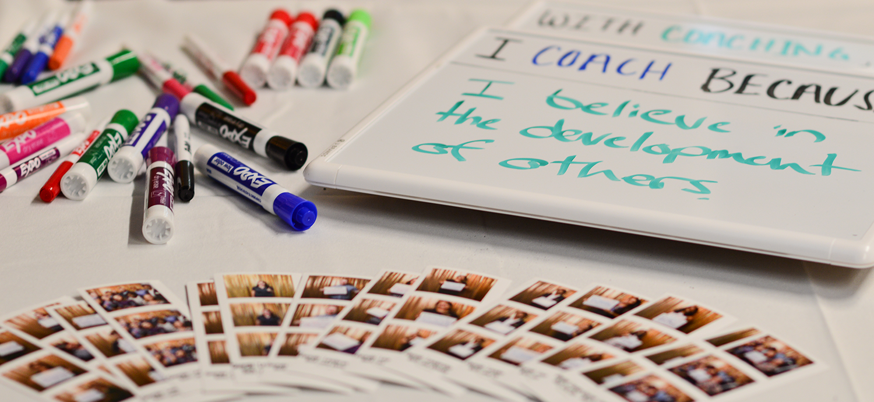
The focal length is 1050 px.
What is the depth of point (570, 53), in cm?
91.2
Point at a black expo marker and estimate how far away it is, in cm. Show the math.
Pixel: (243, 131)
Opposite edges: (182, 101), (306, 161)
Span in the image = √((306 − 182)² + (161 − 101)²) = 138 px
True span ≈ 11.2 cm
Depth = focal length × true span ÷ span in the image = 1050 × 11.2 ÷ 138 = 85.2 cm
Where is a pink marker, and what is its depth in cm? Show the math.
Pixel: (265, 49)
Opposite edges: (248, 84), (285, 10)
Span in the image = √((285 − 248)² + (84 − 10)²) = 83 px
True span ≈ 7.8 cm
Depth = focal length × true span ÷ span in the image = 1050 × 7.8 ÷ 83 = 98.7 cm
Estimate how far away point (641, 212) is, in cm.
70.2
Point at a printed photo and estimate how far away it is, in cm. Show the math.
Pixel: (711, 375)
Opposite edges: (670, 369), (753, 381)
Span in the image = √((753 − 670)² + (381 − 369)²) = 84 px
True span ≈ 5.0 cm
Depth = focal length × true span ÷ span in the image = 1050 × 5.0 ÷ 84 = 62.5 cm
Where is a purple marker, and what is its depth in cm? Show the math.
Pixel: (159, 196)
Opposite edges: (157, 244), (161, 147)
Span in the image = √((161 − 157)² + (244 − 147)²) = 97 px
True span ≈ 7.0 cm
Depth = focal length × true span ÷ span in the image = 1050 × 7.0 ÷ 97 = 75.8 cm
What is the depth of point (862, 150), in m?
0.760
